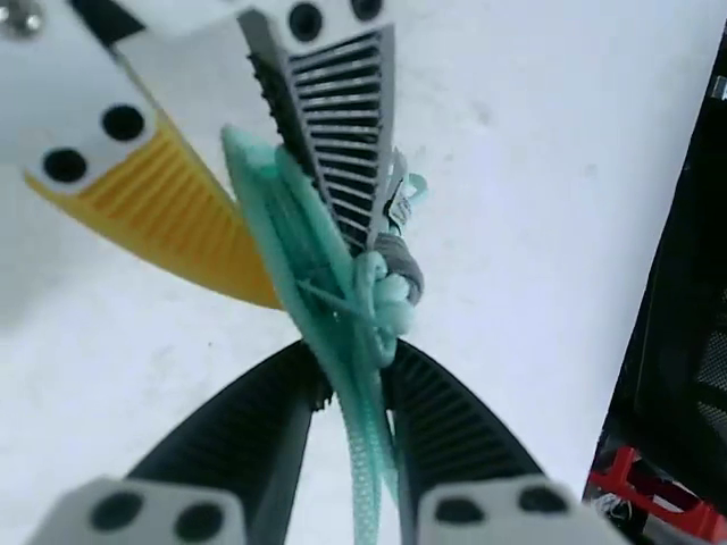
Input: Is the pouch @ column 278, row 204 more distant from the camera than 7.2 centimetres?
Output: yes
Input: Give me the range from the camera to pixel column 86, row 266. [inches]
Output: approximately 9.5 inches
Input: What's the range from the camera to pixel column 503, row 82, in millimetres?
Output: approximately 328 millimetres
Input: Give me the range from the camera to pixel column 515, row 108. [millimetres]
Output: approximately 338 millimetres
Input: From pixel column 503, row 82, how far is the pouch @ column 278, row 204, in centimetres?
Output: approximately 25.6 centimetres
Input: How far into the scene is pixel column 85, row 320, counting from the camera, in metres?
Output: approximately 0.247 metres
